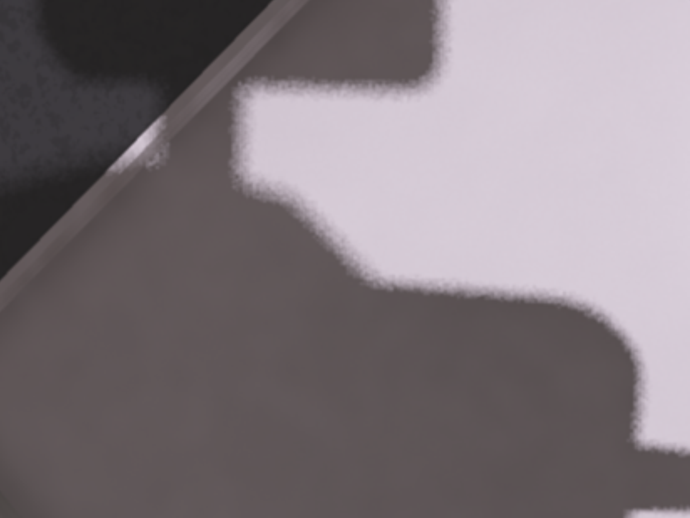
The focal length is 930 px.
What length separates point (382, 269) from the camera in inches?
7.24

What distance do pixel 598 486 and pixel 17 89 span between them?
148 mm

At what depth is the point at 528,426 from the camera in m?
0.18

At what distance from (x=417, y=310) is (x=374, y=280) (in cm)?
1.1

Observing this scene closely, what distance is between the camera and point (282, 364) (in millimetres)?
195

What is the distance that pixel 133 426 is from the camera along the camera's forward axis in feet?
0.69

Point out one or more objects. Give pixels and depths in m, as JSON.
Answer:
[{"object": "tray", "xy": [463, 300], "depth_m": 0.180}]

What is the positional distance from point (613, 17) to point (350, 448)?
0.10 meters

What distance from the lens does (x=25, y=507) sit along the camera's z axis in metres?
0.22

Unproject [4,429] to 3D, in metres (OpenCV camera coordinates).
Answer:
(-0.079, 0.040, 0.221)

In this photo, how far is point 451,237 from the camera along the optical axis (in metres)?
0.18

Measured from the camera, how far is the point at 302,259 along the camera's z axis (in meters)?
0.19

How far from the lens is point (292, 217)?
188 mm

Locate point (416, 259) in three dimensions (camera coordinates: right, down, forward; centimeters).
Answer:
(1.4, 0.0, 18.1)

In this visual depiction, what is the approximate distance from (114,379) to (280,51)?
0.268 ft
